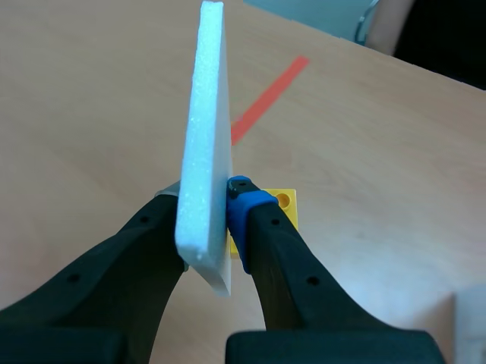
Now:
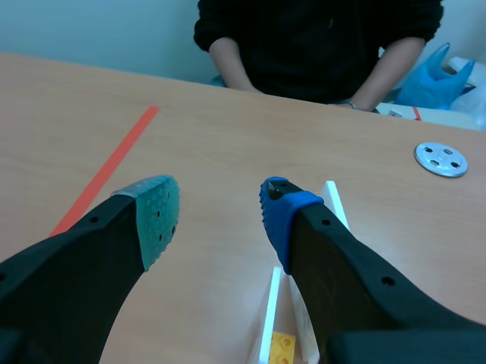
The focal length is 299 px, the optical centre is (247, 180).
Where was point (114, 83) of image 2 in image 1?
[258, 25]
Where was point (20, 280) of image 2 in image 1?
on the gripper
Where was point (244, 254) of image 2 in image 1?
[394, 253]
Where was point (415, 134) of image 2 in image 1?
out of view
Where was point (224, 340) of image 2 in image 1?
hidden
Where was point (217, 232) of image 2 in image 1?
[364, 218]
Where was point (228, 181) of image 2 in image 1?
[379, 163]
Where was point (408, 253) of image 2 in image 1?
out of view
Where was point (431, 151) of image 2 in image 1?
out of view
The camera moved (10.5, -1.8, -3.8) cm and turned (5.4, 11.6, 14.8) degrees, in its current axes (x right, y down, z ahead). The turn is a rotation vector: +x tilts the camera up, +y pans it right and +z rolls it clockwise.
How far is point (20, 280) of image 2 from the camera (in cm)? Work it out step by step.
Same point in image 1: it moves with the camera, so can't triangulate
Depth ≈ 5.0 cm
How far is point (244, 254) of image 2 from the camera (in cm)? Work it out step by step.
Same point in image 1: (394, 253)
Lens distortion: small
With the camera's turn undone = (394, 253) rotated by (-5.4, -11.6, -14.8) degrees = (344, 246)
Disparity in x = 344 - 244 = 100 px
Pixels from centre = 344 - 247 = 97 px
Depth = (focal length * move right - pixels from centre * move ahead) / disparity = (299 * 10.5 - 97 * (-3.8)) / 100 = (3139.5 - (-368.6)) / 100 = 3508.1 / 100 = 35.1 cm
